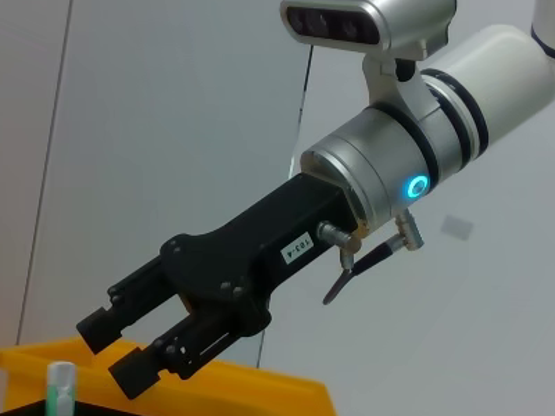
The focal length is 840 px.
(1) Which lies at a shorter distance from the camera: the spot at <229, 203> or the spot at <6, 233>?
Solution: spot at <6, 233>
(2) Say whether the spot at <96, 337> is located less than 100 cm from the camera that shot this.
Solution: yes
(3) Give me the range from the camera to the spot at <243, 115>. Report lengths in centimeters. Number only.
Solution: 88.7
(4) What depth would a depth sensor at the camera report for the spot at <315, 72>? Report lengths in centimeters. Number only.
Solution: 99.4
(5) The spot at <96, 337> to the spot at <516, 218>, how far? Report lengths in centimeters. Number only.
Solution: 57.5
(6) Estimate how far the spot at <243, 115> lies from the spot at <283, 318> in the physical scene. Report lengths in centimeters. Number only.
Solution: 24.8
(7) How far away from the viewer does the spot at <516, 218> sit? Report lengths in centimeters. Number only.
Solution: 89.4
